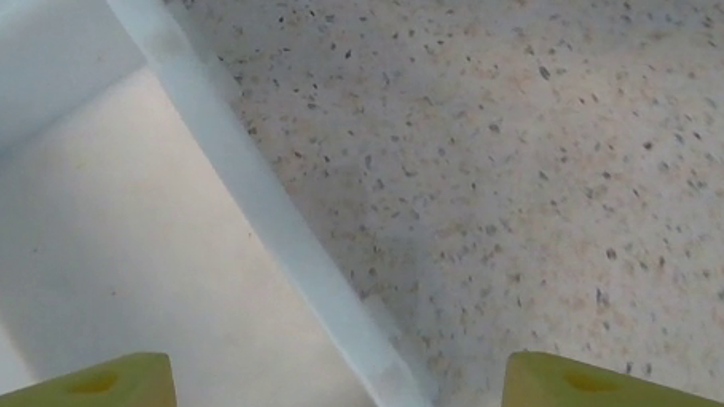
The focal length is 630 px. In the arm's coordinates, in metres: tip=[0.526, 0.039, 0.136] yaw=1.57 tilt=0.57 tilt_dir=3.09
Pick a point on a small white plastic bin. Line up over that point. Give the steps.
Small white plastic bin: at (47, 198)
Going straight down, the gripper lands at: (330, 331)
Error right in the image: about -0.095 m
Error up in the image: about 0.032 m
Image right, in the arm's axes = (cos(yaw), sin(yaw)) = (cos(1.57), sin(1.57)) = (0.001, 1.000)
Image up, in the arm's axes = (-sin(yaw), cos(yaw)) = (-1.000, 0.001)
Move = error right * image right + error up * image up = -0.095 * (0.001, 1.000) + 0.032 * (-1.000, 0.001) = (-0.032, -0.095) m
Target = tip + move = (0.526, 0.039) + (-0.032, -0.095) = (0.494, -0.056) m
Distance to move = sqrt((-0.032)^2 + (-0.095)^2) = 0.100 m
Lined up already (within 0.02 m)? 0.100 >= 0.02, so no
